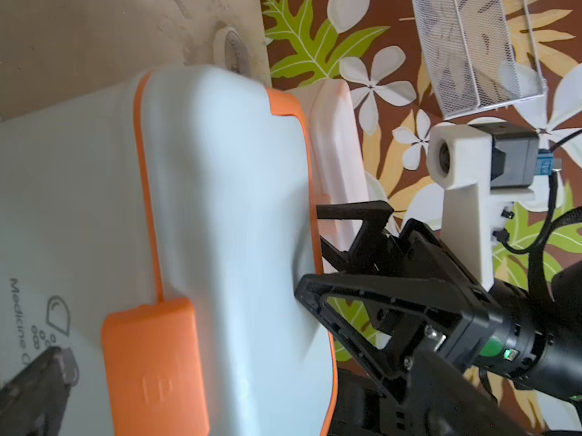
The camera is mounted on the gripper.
[request] Need to align with the orange latch at [154, 381]: what's my horizontal and vertical correction?
[reply] 2.9 centimetres to the left; 2.7 centimetres down
[request] fingertips to the orange latch at [154, 381], forward component along the gripper's axis only?
[reply] ~1.5 centimetres
